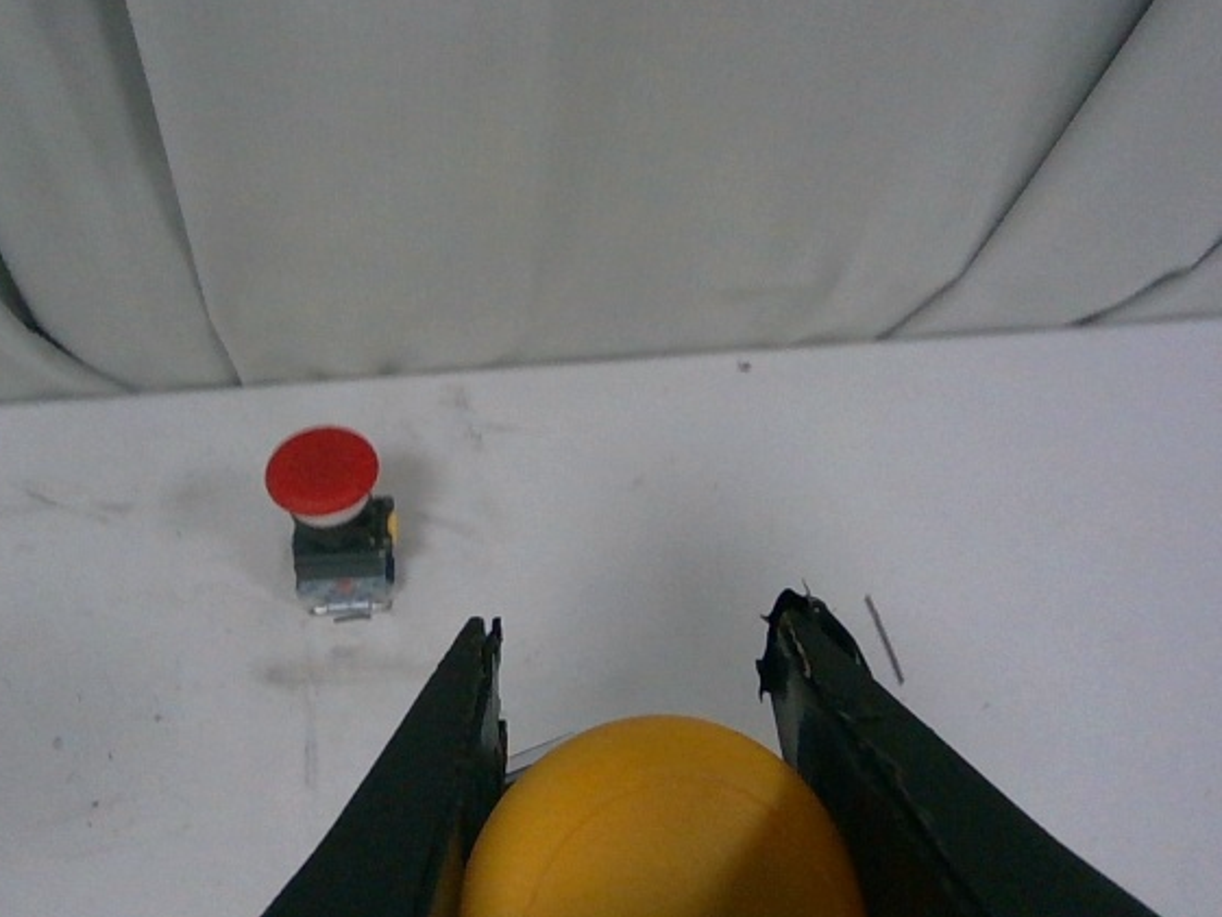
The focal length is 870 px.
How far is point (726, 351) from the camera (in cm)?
44.5
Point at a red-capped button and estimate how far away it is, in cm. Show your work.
Position in the image: (323, 471)
Edge pixels: (266, 473), (377, 473)
Span in pixels = 377 − 266 = 111 px
True span ≈ 3.8 cm
Depth = focal length × true span ÷ span in pixels = 870 × 3.8 ÷ 111 = 29.8 cm
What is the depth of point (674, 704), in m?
0.322
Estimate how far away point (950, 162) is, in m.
0.346
